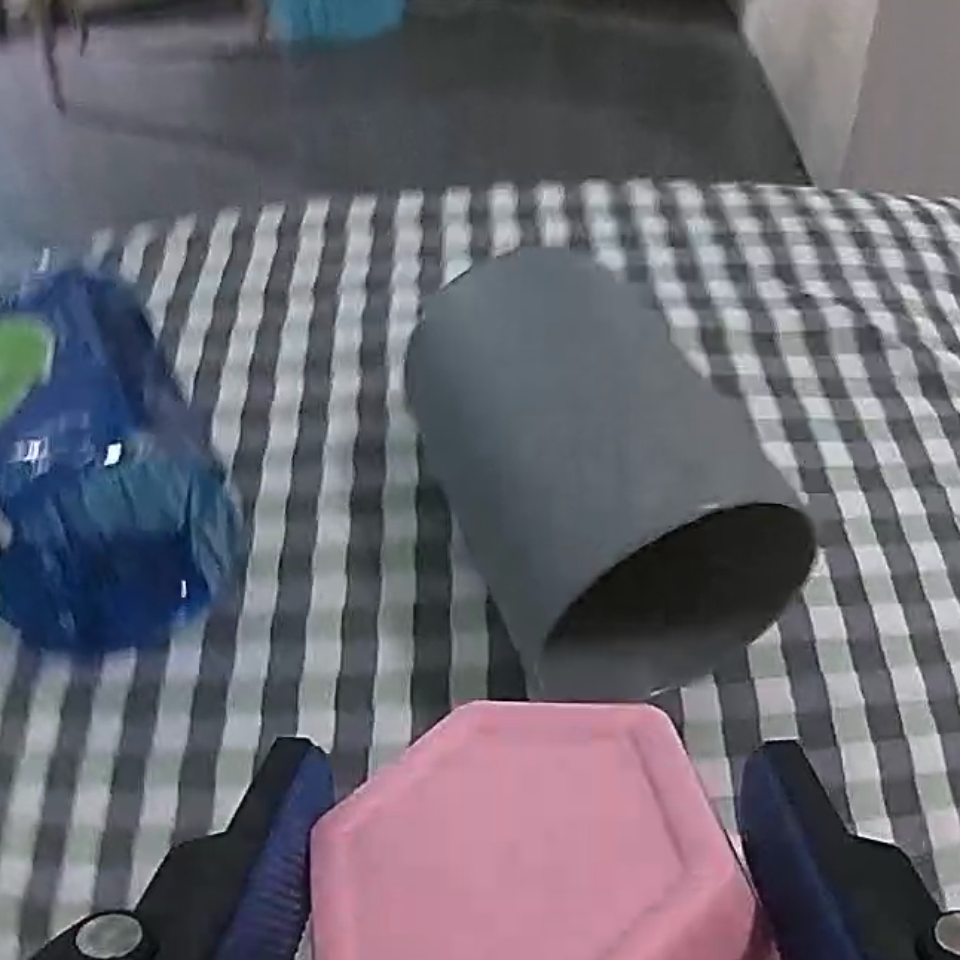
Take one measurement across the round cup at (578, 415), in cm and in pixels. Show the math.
Actual size ≈ 11.8 cm
Edge pixels: (500, 255), (705, 676)
Apparent size = √((705 - 500)² + (676 - 255)²) = 468 px
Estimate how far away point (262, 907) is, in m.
0.084
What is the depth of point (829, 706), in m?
0.221
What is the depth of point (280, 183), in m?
1.376
